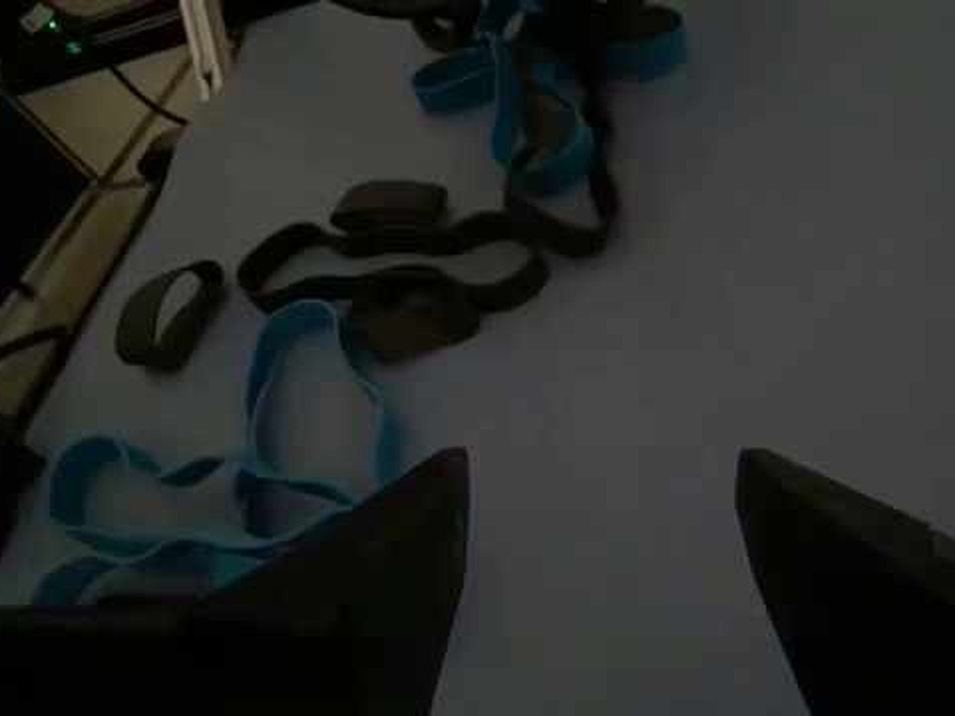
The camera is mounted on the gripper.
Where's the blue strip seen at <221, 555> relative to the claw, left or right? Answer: I'd say left.
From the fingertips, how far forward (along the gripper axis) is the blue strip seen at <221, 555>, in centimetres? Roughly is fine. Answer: I'd say 7 centimetres.
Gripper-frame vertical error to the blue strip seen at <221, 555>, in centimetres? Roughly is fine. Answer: Go 7 centimetres down.
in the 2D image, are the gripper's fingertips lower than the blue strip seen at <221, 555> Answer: No.
